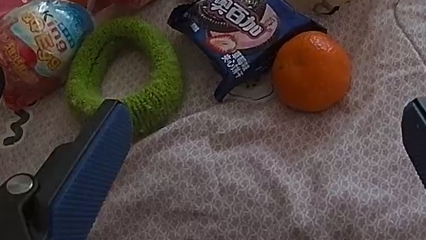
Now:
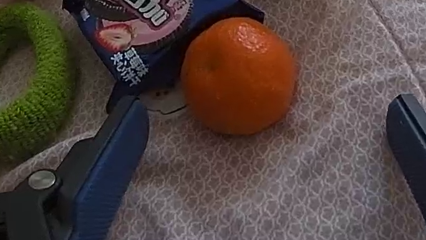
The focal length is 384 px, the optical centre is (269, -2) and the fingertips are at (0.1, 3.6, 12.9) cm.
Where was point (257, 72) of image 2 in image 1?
[331, 66]
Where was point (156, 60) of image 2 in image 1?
[254, 60]
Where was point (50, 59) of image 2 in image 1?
[166, 60]
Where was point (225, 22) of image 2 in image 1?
[305, 34]
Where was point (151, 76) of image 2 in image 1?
[250, 71]
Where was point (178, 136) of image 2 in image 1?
[269, 112]
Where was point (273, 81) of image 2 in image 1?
[340, 73]
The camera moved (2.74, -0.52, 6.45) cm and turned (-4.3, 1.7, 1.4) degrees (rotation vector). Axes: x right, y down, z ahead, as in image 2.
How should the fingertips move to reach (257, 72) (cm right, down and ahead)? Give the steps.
Match in image 1: (331, 66)
Lens distortion: small
With the camera's turn undone = (331, 66) rotated by (4.3, -1.7, -1.4) degrees = (320, 35)
Parallax in x = 320 - 257 = 63 px
Pixels from centre = 320 - 269 = 51 px
Depth = (focal length * move right - pixels from centre * move ahead) / parallax = (384 * 2.74 - 51 * 6.45) / 63 = (1052.16 - 328.95) / 63 = 723.21 / 63 = 11.5 cm
Right of the camera = (x - centre x) * depth / focal length = (257 - 269) * 11.5 / 384 = -0.4 cm
Down from the camera = (y - centre y) * depth / focal length = (72 - (-2)) * 11.5 / 384 = 2.2 cm
Offset = (right, down, depth) - fingertips = (-0.4, 2.2, 11.5) - (0.1, 3.6, 12.9) = (-0.5, -1.4, -1.4) cm
Between the fingers? maybe
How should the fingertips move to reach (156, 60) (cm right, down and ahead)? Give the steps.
Match in image 1: (254, 60)
Lens distortion: small
With the camera's turn undone = (254, 60) rotated by (4.3, -1.7, -1.4) degrees = (244, 31)
Parallax in x = 244 - 156 = 88 px
Pixels from centre = 244 - 269 = -25 px
Depth = (focal length * move right - pixels from centre * move ahead) / parallax = (384 * 2.74 - (-25) * 6.45) / 88 = (1052.16 - (-161.25)) / 88 = 1213.41 / 88 = 13.8 cm
Right of the camera: about -4.2 cm
Down from the camera: about 2.3 cm
Offset = (right, down, depth) - fingertips = (-4.2, 2.3, 13.8) - (0.1, 3.6, 12.9) = (-4.3, -1.3, 0.9) cm
Between the fingers? maybe
